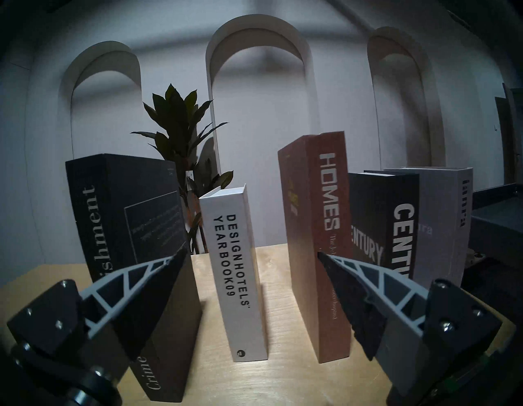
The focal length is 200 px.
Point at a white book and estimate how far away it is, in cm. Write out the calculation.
Location: (240, 269)
Opposite edges: (213, 278), (258, 272)
Size in pixels = sqrt((258 - 213)**2 + (278 - 272)**2) = 45 px
Actual size ~ 5.0 cm
Distance = focal length * actual size / size in pixels = 200 * 5.0 / 45 = 22.2 cm
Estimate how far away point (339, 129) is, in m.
1.462
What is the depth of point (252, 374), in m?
0.216
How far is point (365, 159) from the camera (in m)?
1.509
